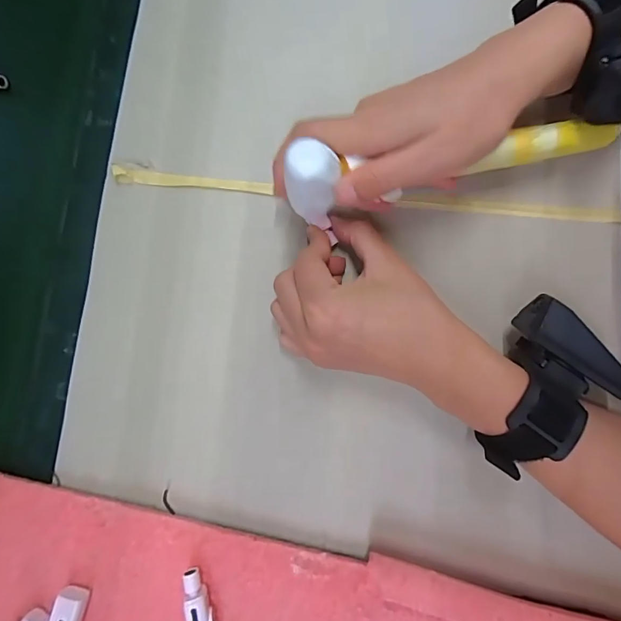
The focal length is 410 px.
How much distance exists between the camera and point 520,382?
223 mm

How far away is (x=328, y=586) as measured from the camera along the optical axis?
257 millimetres

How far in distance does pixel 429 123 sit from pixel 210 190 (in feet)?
0.54

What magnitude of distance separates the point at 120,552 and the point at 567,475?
268 millimetres

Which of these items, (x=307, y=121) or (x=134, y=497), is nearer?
(x=307, y=121)

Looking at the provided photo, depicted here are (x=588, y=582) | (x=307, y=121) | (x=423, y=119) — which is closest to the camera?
(x=423, y=119)

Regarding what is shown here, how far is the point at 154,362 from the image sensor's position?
0.948 feet

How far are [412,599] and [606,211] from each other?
0.28m

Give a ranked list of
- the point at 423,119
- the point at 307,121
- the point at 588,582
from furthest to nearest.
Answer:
the point at 588,582, the point at 307,121, the point at 423,119

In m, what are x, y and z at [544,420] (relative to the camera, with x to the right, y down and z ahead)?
(0.125, 0.057, 0.214)

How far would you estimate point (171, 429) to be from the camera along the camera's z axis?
28.7 centimetres

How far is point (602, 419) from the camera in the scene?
0.23 metres

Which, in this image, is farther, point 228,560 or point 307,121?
point 228,560

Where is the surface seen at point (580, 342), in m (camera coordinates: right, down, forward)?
(0.157, 0.017, 0.231)

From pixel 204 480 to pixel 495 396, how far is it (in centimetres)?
19.0

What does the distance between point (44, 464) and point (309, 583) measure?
188 millimetres

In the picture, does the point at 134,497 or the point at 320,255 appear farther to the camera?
the point at 134,497

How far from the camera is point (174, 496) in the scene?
0.28 m

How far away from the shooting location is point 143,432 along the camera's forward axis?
0.945 feet

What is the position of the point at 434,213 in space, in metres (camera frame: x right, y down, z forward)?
(0.089, -0.071, 0.285)

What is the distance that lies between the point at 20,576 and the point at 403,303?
0.924 feet

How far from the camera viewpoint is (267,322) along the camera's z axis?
29.3 cm

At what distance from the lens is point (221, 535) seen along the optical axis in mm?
268
